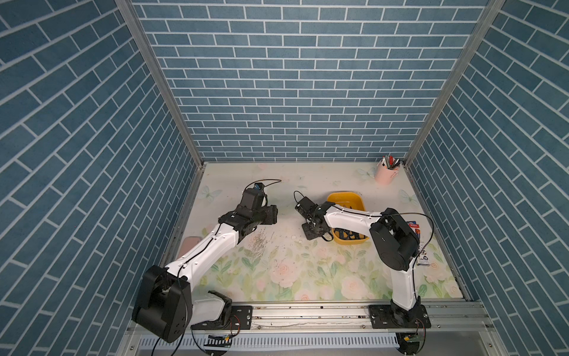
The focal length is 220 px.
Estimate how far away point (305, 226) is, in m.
0.867
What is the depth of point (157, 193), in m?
0.891
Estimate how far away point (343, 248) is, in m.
0.915
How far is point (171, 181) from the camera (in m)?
0.989
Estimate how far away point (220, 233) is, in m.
0.550
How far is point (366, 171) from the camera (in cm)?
119.7
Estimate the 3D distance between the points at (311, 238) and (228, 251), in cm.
37.5
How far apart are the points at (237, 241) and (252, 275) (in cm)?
33.7
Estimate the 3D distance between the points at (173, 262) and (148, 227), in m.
0.492
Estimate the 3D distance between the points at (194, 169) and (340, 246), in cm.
90.1
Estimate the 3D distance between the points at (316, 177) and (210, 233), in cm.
72.4
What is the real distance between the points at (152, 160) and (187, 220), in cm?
30.8
